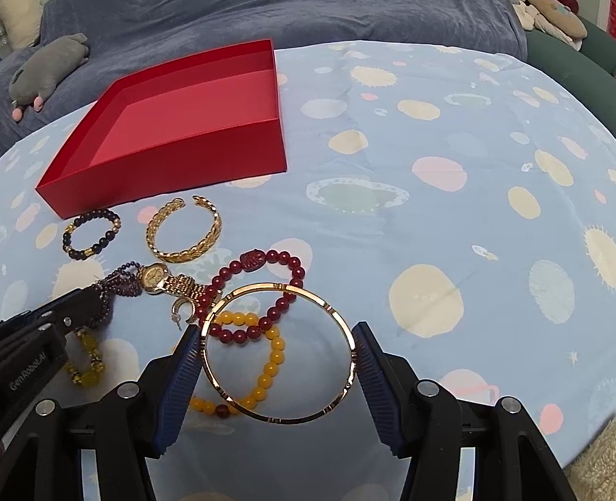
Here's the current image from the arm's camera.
[request] Depth estimate for the surface at (254,239), please. Measure in meters.
[reply] 0.198
[request] Calculate the distance from the surface at (425,158) to the surface at (149,139). Measure in meters.
[reply] 0.287
[request] The surface at (149,139) — depth in meters?
[reply] 0.291
[request] Estimate, in the real 3D scene, the distance from the surface at (254,239) to the surface at (512,392). Measure in meters.
[reply] 0.188
[request] What's the z-distance of the surface at (512,392) from the camera in meters?
[reply] 0.127
[request] Tell me by how much the surface at (425,158) is farther from the camera than the surface at (407,402). Measure in meters.
[reply] 0.164
